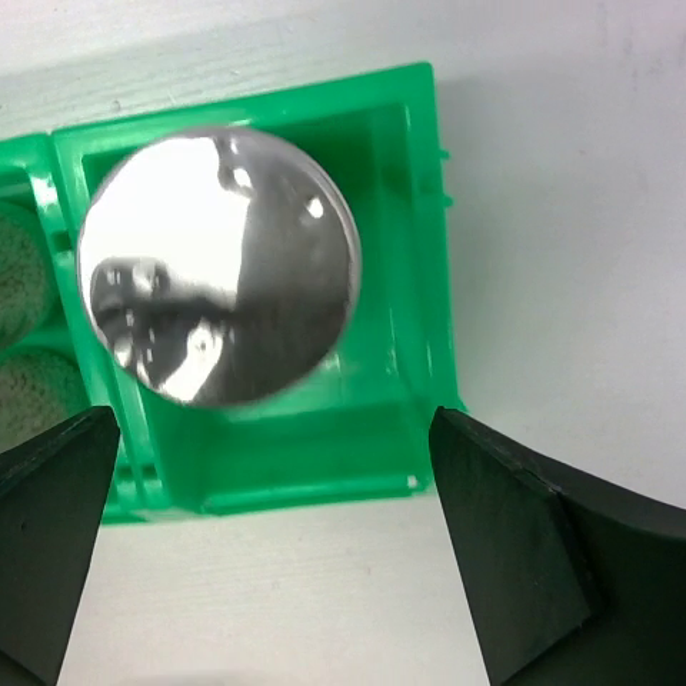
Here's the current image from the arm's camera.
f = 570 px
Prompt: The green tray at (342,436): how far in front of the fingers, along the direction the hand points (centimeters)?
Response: 6.6 centimeters.

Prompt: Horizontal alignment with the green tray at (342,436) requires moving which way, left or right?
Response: Right.

